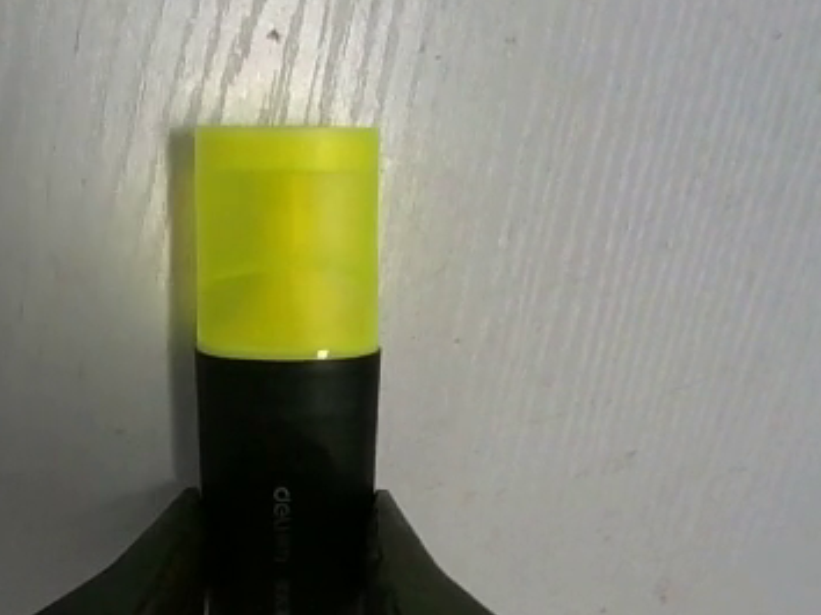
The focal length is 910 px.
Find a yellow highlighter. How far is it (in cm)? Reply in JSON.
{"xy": [284, 193], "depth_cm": 12.0}
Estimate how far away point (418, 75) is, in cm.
13.6
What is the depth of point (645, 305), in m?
0.158
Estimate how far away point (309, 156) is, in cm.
11.9
